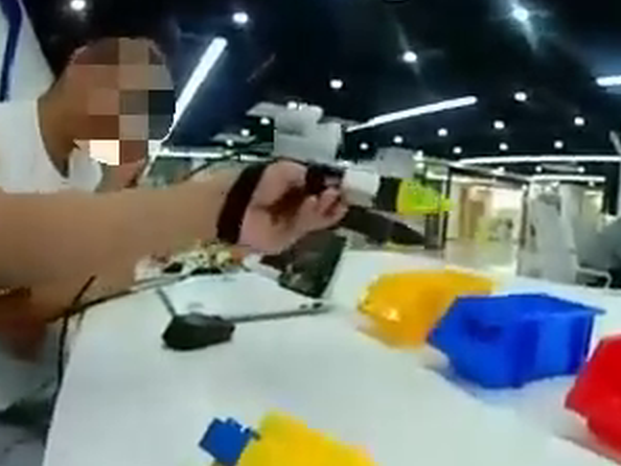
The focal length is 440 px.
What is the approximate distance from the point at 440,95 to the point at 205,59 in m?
2.59

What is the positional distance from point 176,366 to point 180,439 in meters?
0.17

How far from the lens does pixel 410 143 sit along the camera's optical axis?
195.59 inches

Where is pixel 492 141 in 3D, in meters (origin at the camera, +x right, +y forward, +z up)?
(1.972, 4.597, 1.083)

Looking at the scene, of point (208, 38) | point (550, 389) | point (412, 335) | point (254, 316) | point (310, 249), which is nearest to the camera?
point (550, 389)

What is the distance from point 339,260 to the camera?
28.07 inches

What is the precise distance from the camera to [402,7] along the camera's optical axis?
10.606ft

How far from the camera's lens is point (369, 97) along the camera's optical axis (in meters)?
4.92

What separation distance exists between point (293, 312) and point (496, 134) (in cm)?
455.1

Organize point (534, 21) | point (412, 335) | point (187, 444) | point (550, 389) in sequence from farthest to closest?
1. point (534, 21)
2. point (412, 335)
3. point (550, 389)
4. point (187, 444)

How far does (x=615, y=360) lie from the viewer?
0.29 meters

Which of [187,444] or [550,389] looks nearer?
[187,444]

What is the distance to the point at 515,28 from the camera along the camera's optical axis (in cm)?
310.1

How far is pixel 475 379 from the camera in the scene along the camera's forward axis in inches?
15.87

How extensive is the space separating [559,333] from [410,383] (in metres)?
0.17

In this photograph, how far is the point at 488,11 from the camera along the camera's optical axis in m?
2.98

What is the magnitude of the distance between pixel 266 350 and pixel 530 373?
0.31 m

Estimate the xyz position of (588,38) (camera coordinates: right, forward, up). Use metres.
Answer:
(2.093, 2.854, 1.712)

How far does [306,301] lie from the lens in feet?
2.37

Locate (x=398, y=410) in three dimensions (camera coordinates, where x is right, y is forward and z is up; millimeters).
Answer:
(71, 355, -153)

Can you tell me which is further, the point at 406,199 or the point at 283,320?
the point at 283,320

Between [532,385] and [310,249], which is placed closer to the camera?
[532,385]

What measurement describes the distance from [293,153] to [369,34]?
3800 mm
